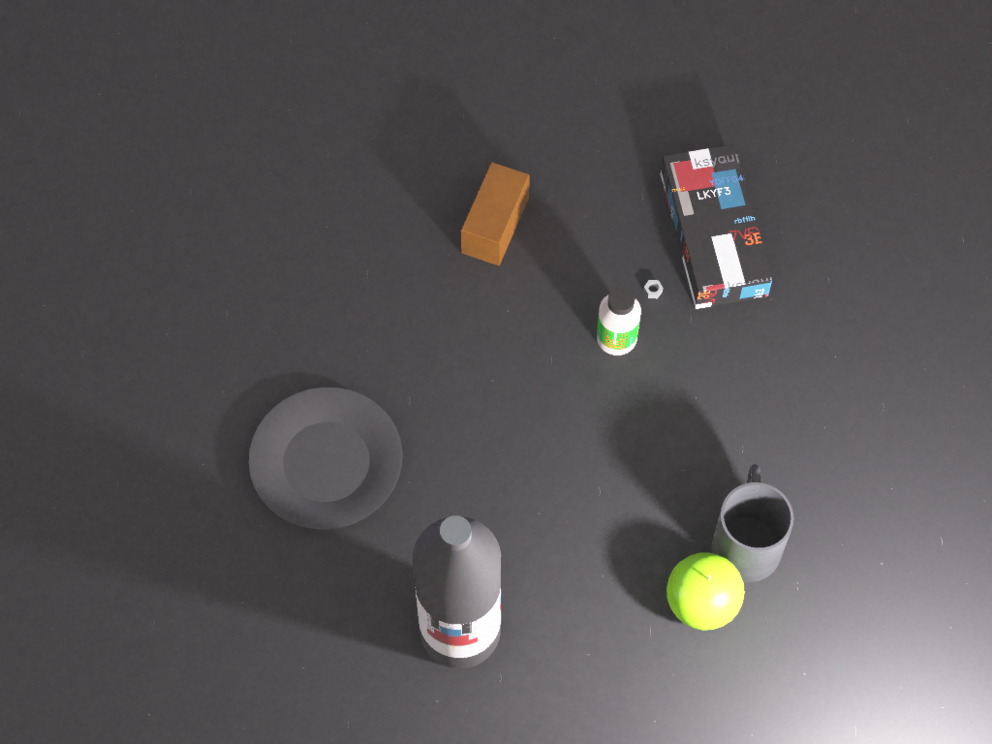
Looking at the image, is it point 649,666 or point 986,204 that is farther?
point 986,204

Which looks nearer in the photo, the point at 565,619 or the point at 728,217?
the point at 565,619

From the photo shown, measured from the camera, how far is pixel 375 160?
2.528 m

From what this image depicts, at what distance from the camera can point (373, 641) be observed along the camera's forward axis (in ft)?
7.463

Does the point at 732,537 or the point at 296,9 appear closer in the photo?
the point at 732,537

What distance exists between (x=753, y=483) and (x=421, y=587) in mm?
401

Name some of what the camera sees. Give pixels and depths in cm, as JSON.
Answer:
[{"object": "nut", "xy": [653, 284], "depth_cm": 245.2}, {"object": "bottle", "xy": [618, 322], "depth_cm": 235.1}]

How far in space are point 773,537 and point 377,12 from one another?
2.746 feet

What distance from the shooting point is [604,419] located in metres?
2.385

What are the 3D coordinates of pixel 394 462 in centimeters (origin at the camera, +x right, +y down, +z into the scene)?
(-11.4, 10.2, 234.7)

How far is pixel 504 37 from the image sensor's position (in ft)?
8.538

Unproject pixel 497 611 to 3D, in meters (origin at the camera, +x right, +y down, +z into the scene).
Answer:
(0.002, 0.249, 2.169)

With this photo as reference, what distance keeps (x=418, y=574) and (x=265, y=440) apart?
0.373 meters

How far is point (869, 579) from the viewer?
7.562 feet

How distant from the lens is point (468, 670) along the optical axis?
2261mm

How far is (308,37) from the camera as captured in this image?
2602 mm

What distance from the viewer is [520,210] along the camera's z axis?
2.480 metres

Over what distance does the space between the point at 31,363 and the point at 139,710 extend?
17.28 inches
